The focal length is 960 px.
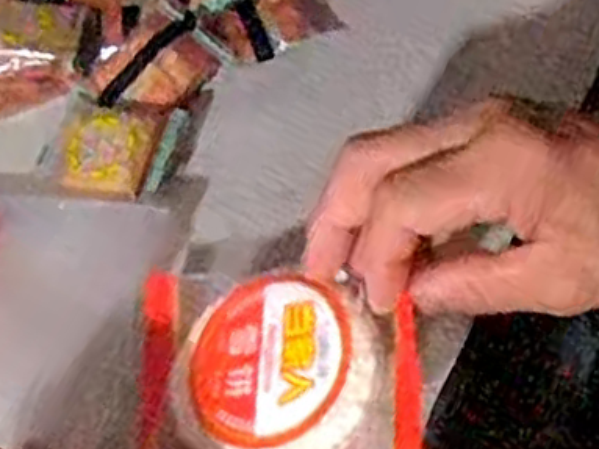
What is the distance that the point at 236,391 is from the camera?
33.4 centimetres

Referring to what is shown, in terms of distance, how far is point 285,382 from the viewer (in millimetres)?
326

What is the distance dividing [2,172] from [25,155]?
0.043 ft

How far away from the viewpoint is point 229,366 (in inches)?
13.37

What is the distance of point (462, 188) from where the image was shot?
29.4 centimetres

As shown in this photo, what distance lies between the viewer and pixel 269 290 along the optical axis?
34.6cm

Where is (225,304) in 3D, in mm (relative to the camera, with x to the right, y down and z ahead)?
(-27, 29, 353)

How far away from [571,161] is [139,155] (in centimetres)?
19.5

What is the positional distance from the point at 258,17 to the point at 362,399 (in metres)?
0.22

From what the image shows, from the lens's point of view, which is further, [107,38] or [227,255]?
[107,38]

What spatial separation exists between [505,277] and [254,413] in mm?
96

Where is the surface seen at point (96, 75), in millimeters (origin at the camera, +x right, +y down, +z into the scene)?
(-95, -69, 443)

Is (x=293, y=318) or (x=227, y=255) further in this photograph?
(x=227, y=255)

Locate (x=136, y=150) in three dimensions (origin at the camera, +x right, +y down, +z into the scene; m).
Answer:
(-0.071, -0.032, 0.414)

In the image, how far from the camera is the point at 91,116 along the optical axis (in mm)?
425

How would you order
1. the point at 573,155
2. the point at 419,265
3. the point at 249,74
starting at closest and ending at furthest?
the point at 573,155, the point at 419,265, the point at 249,74

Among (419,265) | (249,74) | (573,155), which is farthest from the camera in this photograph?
(249,74)

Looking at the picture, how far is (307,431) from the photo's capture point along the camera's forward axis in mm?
315

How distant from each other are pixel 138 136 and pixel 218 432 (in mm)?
146

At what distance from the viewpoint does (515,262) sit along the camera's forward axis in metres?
0.31

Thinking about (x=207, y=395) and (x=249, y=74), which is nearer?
(x=207, y=395)

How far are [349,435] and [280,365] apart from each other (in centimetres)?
3.7

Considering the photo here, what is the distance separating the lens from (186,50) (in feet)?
1.45
